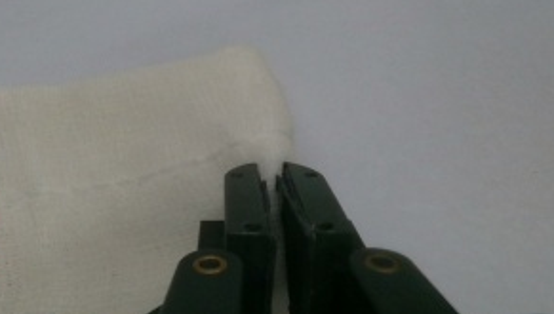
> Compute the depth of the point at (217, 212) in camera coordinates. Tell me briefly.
Roughly 4.2 inches.
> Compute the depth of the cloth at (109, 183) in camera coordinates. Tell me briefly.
That's 4.2 inches.
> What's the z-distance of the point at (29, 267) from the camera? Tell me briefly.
That's 3.6 inches.
